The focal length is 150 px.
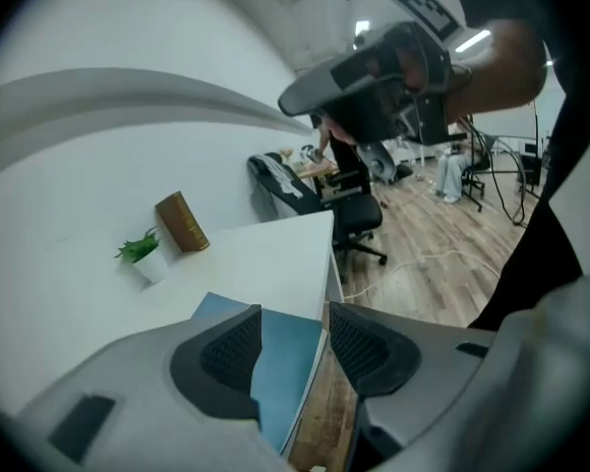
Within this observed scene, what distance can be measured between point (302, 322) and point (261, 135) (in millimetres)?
1629

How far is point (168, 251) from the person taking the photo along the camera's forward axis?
518 mm

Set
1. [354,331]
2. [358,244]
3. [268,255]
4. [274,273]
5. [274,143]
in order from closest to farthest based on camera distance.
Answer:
[354,331] → [274,273] → [268,255] → [358,244] → [274,143]

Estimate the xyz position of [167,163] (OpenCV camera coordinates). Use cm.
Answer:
(-56.5, -31.7, 52.0)

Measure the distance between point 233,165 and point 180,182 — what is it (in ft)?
1.43

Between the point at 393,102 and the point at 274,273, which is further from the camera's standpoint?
the point at 274,273

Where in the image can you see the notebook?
(286, 360)

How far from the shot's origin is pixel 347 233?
0.97 metres

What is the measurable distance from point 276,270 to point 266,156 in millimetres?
1136

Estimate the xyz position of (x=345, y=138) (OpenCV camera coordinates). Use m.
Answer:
(0.052, -0.099, 0.137)

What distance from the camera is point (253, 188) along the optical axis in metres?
1.14

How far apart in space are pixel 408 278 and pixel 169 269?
1.41 metres

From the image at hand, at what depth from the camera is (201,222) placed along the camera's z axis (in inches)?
27.21

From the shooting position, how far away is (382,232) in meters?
1.52

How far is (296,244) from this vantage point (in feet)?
1.24

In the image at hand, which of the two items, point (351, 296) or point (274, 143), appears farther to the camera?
point (274, 143)

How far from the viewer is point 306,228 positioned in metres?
0.43

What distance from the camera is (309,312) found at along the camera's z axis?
211mm
